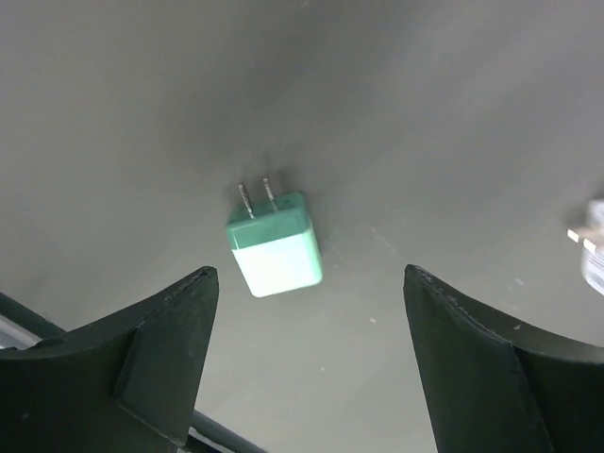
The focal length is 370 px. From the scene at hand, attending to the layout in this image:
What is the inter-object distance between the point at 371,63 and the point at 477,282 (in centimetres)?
14.3

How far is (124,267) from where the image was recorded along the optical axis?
21.8cm

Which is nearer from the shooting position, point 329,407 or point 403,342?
point 403,342

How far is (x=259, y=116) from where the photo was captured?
0.602 feet

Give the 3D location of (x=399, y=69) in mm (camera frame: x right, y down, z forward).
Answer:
(44, -75, 175)

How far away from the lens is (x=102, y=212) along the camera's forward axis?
0.20 m

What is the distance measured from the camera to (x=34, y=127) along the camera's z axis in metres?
0.18

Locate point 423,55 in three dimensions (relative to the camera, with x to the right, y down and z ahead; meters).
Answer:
(0.055, -0.081, 0.173)

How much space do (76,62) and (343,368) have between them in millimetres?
235

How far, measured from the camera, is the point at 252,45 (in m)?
0.17

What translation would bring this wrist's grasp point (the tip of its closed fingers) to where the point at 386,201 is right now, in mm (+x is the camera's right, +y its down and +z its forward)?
(43, -33, 54)

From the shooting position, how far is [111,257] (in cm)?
21.5

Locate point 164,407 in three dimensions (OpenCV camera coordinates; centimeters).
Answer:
(-3.8, 4.8, 9.7)

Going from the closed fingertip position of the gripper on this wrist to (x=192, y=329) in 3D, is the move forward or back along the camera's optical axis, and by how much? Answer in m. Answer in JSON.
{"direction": "back", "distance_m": 0.032}

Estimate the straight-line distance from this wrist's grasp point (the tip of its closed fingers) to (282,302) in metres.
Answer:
0.09

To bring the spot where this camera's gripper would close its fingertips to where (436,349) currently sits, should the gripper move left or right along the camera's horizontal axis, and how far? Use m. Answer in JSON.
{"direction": "right", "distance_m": 0.037}

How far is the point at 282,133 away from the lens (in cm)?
18.7

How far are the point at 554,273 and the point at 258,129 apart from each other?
0.644 feet

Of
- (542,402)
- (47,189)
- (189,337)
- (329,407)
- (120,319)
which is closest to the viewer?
(542,402)

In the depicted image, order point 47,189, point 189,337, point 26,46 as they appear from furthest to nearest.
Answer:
1. point 47,189
2. point 26,46
3. point 189,337

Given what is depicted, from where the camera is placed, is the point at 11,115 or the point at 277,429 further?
the point at 277,429

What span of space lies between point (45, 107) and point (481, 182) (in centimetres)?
22.8

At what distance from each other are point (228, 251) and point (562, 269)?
0.20m

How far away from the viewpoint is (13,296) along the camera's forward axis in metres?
0.23

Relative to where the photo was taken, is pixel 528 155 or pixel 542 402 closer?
pixel 542 402

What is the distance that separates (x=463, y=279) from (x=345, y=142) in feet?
0.37

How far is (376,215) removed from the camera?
0.21m
